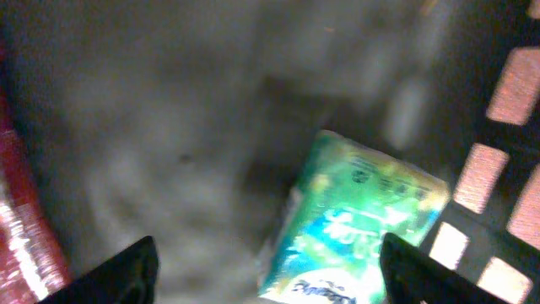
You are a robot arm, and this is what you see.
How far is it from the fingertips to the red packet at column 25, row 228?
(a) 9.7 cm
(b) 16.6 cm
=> (a)
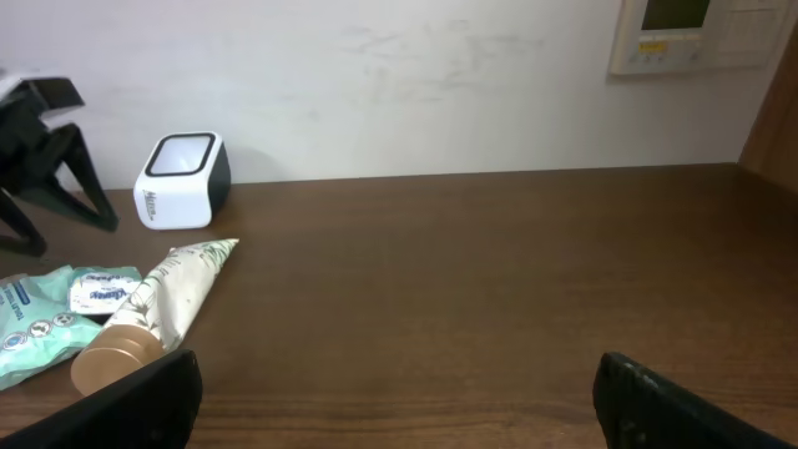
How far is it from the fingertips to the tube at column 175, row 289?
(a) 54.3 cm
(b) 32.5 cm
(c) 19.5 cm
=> (b)
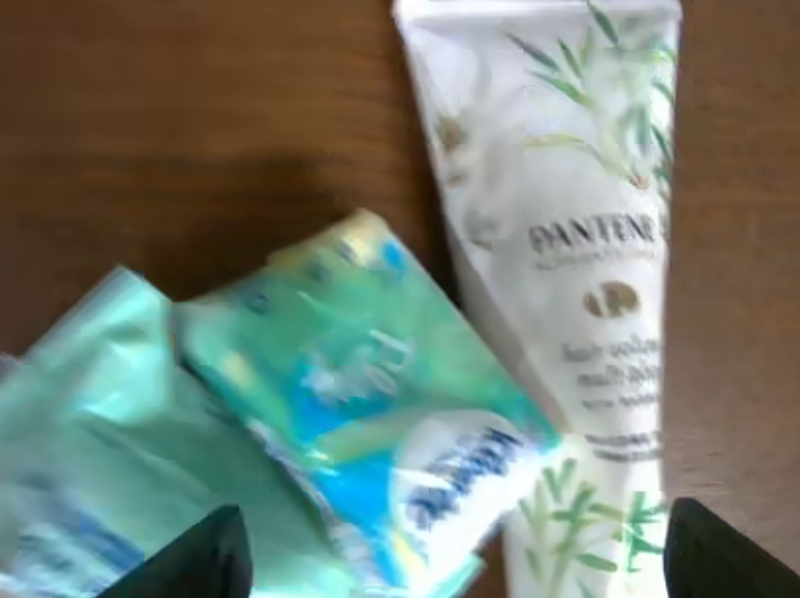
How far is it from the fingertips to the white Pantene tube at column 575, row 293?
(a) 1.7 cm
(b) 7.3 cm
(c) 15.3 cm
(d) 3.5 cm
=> (b)
